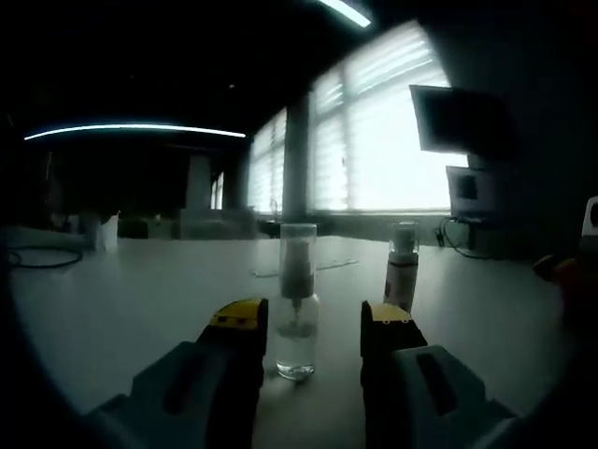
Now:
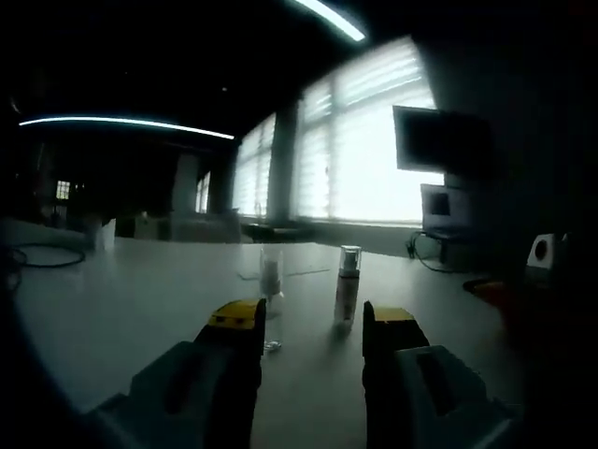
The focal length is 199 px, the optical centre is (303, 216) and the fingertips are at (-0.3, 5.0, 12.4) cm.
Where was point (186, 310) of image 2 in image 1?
[193, 310]
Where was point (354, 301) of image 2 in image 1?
[411, 296]
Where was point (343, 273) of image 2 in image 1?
[396, 259]
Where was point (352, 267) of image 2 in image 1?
[408, 249]
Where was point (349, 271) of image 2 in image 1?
[405, 256]
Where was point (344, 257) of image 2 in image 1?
[396, 237]
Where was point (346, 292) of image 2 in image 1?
[400, 284]
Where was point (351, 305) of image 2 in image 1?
[408, 300]
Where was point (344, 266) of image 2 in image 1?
[396, 248]
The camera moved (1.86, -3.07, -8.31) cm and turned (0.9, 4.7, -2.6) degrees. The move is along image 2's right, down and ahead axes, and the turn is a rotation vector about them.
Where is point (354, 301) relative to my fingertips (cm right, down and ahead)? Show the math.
Match in image 1: (411, 296)
Lens distortion: too large to triangulate
Depth ≈ 25.9 cm
Right of the camera ≈ 7.2 cm
Down from the camera ≈ 12.1 cm
Offset = (right, down, depth) − fingertips = (7.2, 12.1, 25.9) − (-0.3, 5.0, 12.4) = (7.5, 7.1, 13.5) cm
Would the fingertips close on that exact spot? no
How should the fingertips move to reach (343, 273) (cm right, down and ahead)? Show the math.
Match in image 1: (396, 259)
Lens distortion: too large to triangulate
Depth ≈ 26.2 cm
Right of the camera ≈ 5.4 cm
Down from the camera ≈ 7.8 cm
Offset = (right, down, depth) − fingertips = (5.4, 7.8, 26.2) − (-0.3, 5.0, 12.4) = (5.7, 2.8, 13.8) cm
Would the fingertips close on that exact spot? no
